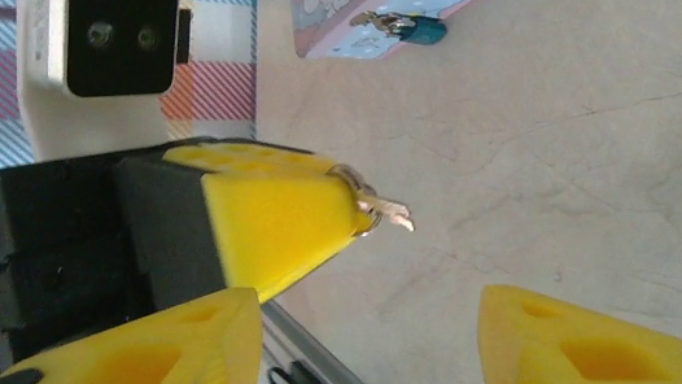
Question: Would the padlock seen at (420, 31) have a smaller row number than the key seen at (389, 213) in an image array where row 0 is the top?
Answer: Yes

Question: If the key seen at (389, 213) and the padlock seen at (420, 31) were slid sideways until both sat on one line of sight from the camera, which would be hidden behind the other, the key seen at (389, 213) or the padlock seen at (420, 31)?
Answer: The padlock

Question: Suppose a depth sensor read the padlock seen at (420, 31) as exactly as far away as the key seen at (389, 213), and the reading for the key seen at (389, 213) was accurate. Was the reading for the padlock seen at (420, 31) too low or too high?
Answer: Too low

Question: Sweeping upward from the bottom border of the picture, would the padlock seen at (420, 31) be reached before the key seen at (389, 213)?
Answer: No

